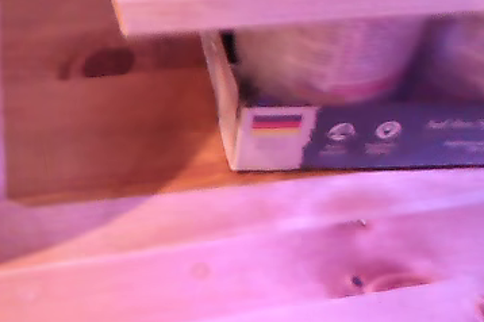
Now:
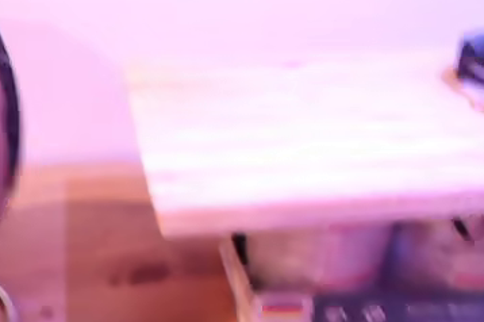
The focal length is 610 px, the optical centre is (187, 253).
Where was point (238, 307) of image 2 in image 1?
[221, 116]
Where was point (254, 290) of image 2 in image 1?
[244, 99]
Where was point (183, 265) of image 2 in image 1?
[153, 52]
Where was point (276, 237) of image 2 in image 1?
[279, 30]
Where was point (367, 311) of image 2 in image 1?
[380, 127]
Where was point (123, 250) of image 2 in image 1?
[74, 27]
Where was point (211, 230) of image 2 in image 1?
[190, 28]
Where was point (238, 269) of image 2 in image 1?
[224, 69]
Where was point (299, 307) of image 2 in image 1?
[298, 122]
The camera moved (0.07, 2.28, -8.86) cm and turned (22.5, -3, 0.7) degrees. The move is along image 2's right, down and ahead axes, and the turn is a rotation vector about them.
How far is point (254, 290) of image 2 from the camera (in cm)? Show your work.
In image 1: (244, 99)
Lens distortion: small
Without the rotation = (244, 99) rotated by (-22.5, 3, -0.7) degrees = (275, 341)
Shift in y = 341 - 290 = 51 px
Pixels from centre = 341 - 253 = 88 px
Depth = (focal length * move down - pixels from centre * move ahead) / shift = (610 * 2.28 - 88 * (-8.86)) / 51 = (1390.8 - (-779.68)) / 51 = 2170.48 / 51 = 42.6 cm
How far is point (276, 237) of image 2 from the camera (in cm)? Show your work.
In image 1: (279, 30)
Lens distortion: small
Without the rotation = (279, 30) rotated by (-22.5, 3, -0.7) degrees = (305, 277)
Shift in y = 277 - 237 = 40 px
Pixels from centre = 277 - 253 = 24 px
Depth = (focal length * move down - pixels from centre * move ahead) / shift = (610 * 2.28 - 24 * (-8.86)) / 40 = (1390.8 - (-212.64)) / 40 = 1603.44 / 40 = 40.1 cm
